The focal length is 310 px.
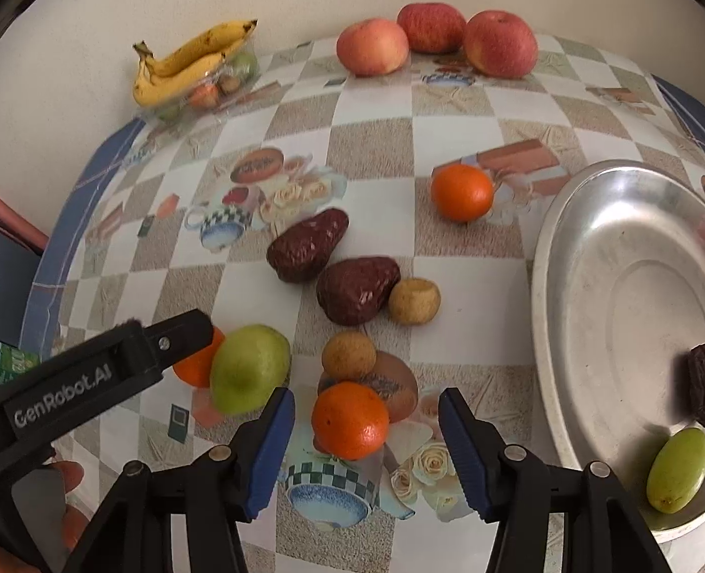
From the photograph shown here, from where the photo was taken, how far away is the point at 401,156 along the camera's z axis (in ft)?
0.661

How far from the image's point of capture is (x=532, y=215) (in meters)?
0.163

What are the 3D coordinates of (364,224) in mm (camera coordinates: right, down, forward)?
(7, -39, 189)

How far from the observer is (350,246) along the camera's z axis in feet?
0.609

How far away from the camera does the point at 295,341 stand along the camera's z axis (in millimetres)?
170

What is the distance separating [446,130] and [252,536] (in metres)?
0.300

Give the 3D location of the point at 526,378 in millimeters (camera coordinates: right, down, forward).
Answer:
(88, 45, 131)

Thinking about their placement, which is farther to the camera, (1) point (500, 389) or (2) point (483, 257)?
(2) point (483, 257)

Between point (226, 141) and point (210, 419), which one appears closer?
point (210, 419)

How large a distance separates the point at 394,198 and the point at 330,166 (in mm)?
59

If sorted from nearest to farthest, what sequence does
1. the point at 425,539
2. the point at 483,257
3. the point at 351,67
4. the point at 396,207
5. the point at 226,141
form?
the point at 425,539, the point at 483,257, the point at 396,207, the point at 351,67, the point at 226,141

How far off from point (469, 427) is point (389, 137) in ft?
0.659

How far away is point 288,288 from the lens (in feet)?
0.606

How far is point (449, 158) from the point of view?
19.0 centimetres

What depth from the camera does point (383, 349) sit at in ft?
0.511

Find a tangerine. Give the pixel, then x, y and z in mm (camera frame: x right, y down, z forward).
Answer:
[349,420], at (-2, 55, 118)

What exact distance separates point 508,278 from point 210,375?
0.550 feet

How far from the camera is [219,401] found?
13.9cm
